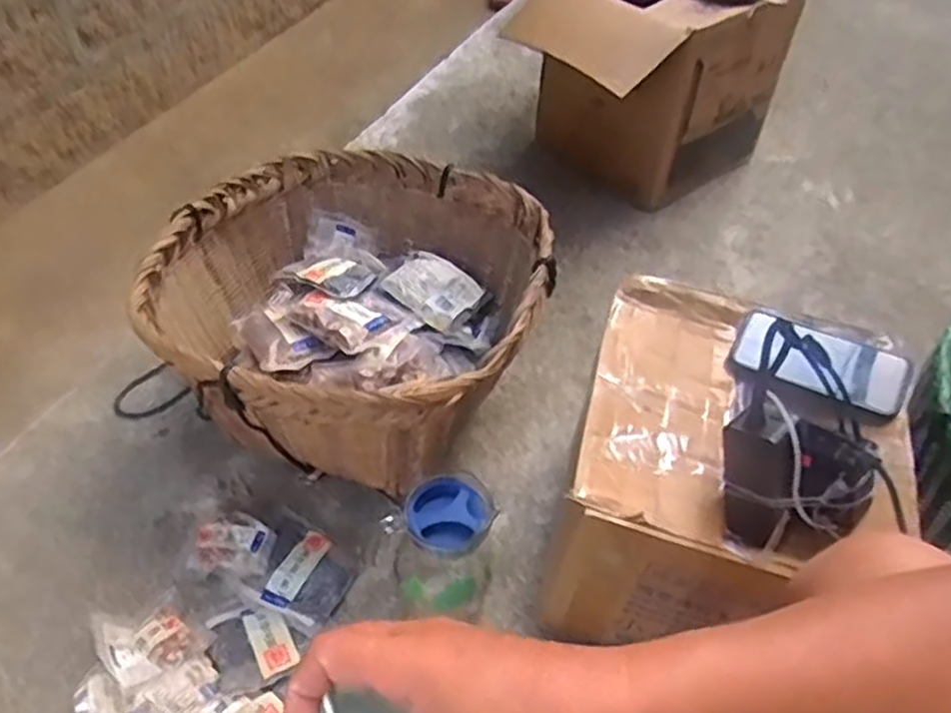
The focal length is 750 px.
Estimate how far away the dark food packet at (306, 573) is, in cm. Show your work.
Edges: (272, 527), (355, 577)
Actual size ~ 12.5 cm
Size in pixels = sqrt((355 - 272)**2 + (577 - 527)**2) = 97 px
Distance = focal length * actual size / size in pixels = 750 * 12.5 / 97 = 96.6 cm
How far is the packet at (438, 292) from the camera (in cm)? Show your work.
Edges: (402, 263), (469, 316)
Actual size ~ 12.7 cm
Size in pixels = sqrt((469 - 402)**2 + (316 - 263)**2) = 85 px
Distance = focal length * actual size / size in pixels = 750 * 12.7 / 85 = 112.1 cm
